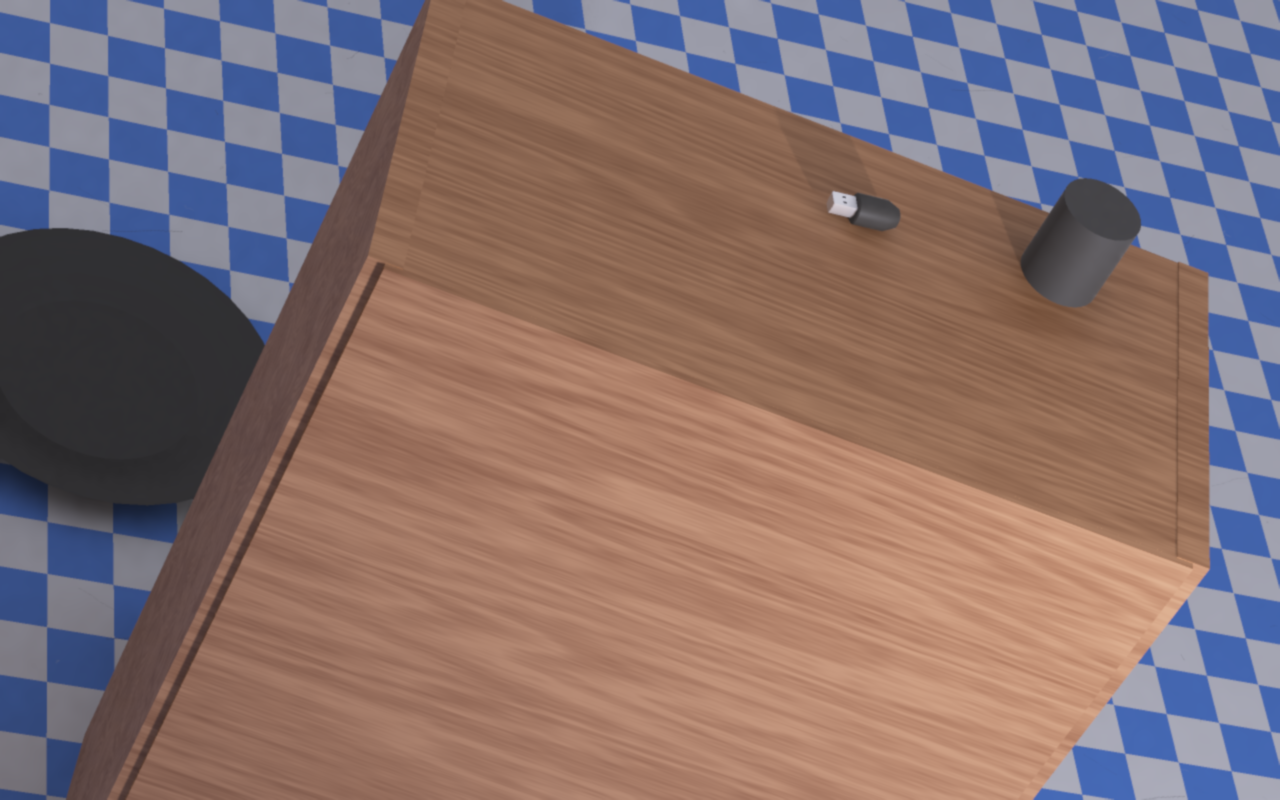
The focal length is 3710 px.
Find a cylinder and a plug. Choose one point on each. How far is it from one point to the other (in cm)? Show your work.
Cylinder: pixel (1080, 242), depth ≈ 171.0 cm
Plug: pixel (865, 210), depth ≈ 170.8 cm
Difference across the image ≈ 10.0 cm
Depth difference = 171.0 − 170.8 = 0.2 cm
Total distance = √(difference across the image² + depth difference²) = √(10.0² + 0.2²) = 10.0 cm
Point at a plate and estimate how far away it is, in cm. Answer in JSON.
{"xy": [115, 366], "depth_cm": 231.5}
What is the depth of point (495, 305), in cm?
158.7
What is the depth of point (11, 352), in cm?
228.9
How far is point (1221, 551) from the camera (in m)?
2.61
